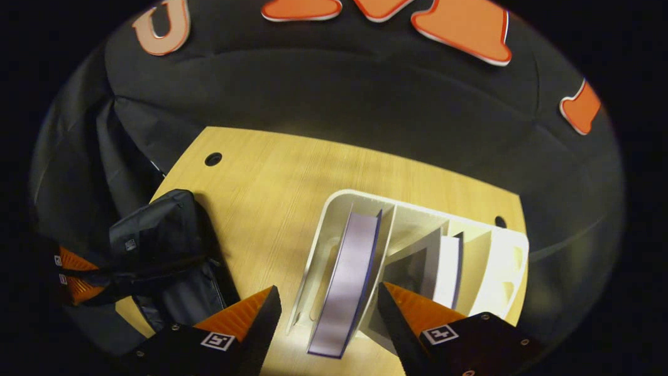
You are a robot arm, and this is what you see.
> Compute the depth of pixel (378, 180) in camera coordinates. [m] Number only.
0.470
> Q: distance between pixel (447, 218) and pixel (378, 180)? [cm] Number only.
24.2
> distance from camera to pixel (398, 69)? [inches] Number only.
10.4
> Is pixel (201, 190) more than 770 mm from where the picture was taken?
no
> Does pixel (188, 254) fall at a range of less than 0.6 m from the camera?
yes
